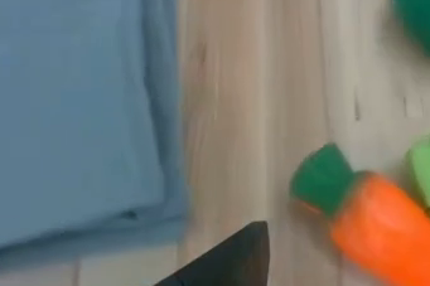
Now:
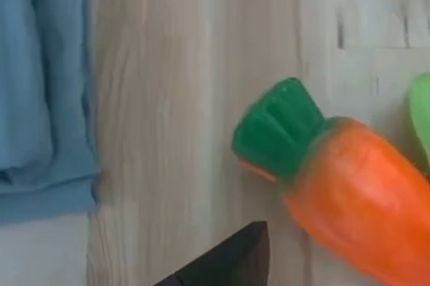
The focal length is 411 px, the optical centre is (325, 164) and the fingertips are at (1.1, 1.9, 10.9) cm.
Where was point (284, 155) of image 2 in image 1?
[327, 197]
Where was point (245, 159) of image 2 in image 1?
[302, 200]
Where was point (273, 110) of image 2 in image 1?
[320, 166]
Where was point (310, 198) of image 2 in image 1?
[347, 227]
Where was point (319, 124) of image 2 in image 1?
[350, 175]
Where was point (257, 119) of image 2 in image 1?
[309, 172]
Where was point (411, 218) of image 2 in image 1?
[417, 240]
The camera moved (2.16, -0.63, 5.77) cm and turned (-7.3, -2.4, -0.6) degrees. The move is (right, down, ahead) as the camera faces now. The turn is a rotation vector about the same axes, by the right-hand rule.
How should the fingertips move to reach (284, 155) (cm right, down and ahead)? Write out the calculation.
Same point in image 1: (327, 197)
Lens distortion: small
Corrected for the turn = (327, 197) rotated by (7.3, 2.4, 0.6) degrees = (344, 145)
Parallax in x = 344 - 284 = 60 px
Pixels from centre = 344 - 325 = 19 px
Depth = (focal length * move right - pixels from centre * move ahead) / parallax = (411 * 2.16 - 19 * 5.77) / 60 = (887.76 - 109.63) / 60 = 778.13 / 60 = 13.0 cm
Right of the camera = (x - centre x) * depth / focal length = (284 - 325) * 13.0 / 411 = -1.3 cm
Down from the camera = (y - centre y) * depth / focal length = (155 - 164) * 13.0 / 411 = -0.3 cm
Offset = (right, down, depth) - fingertips = (-1.3, -0.3, 13.0) - (1.1, 1.9, 10.9) = (-2.4, -2.2, 2.1) cm
If I closed now, would that point be between the fingertips? no
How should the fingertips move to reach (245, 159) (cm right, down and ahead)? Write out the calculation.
Same point in image 1: (302, 200)
Lens distortion: small
Corrected for the turn = (302, 200) rotated by (7.3, 2.4, 0.6) degrees = (319, 147)
Parallax in x = 319 - 245 = 74 px
Pixels from centre = 319 - 325 = -6 px
Depth = (focal length * move right - pixels from centre * move ahead) / parallax = (411 * 2.16 - (-6) * 5.77) / 74 = (887.76 - (-34.62)) / 74 = 922.38 / 74 = 12.5 cm
Right of the camera = (x - centre x) * depth / focal length = (245 - 325) * 12.5 / 411 = -2.4 cm
Down from the camera = (y - centre y) * depth / focal length = (159 - 164) * 12.5 / 411 = -0.2 cm
Offset = (right, down, depth) - fingertips = (-2.4, -0.2, 12.5) - (1.1, 1.9, 10.9) = (-3.5, -2.1, 1.6) cm
If I closed now, would that point be between the fingertips? no
